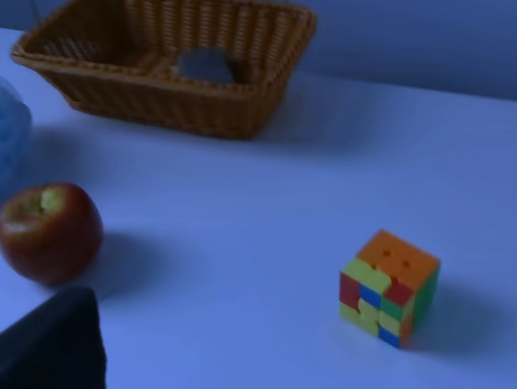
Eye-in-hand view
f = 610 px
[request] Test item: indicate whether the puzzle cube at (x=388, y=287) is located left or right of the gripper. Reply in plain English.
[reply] I'm going with right.
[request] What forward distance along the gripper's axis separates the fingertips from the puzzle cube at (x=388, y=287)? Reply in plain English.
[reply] I'd say 26.4 cm.
